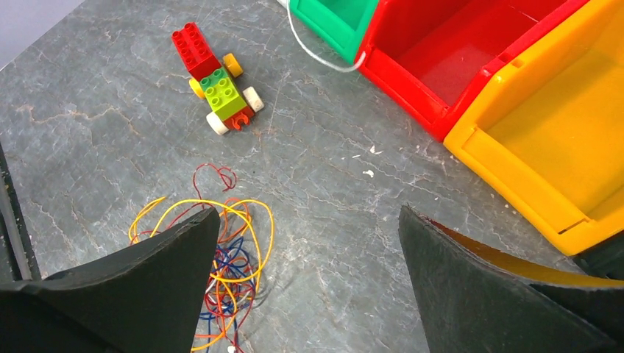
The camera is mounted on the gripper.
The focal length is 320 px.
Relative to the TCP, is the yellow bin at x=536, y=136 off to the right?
yes
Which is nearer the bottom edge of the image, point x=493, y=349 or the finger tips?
point x=493, y=349
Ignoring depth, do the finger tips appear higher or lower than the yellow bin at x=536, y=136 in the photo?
lower
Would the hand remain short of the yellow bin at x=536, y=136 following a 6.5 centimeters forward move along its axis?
yes
